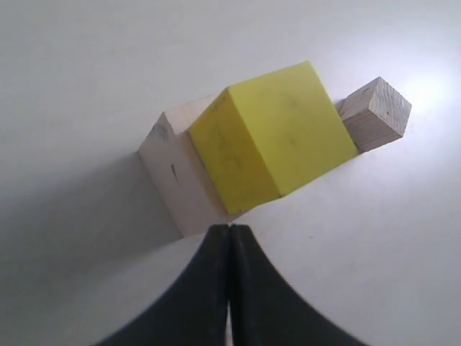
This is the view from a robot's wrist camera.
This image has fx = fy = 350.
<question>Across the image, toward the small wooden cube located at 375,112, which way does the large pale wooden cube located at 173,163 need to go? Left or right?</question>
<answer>right</answer>
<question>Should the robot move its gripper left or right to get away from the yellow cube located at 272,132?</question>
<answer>left</answer>
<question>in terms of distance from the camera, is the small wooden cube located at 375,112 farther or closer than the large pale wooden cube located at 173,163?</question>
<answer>farther</answer>
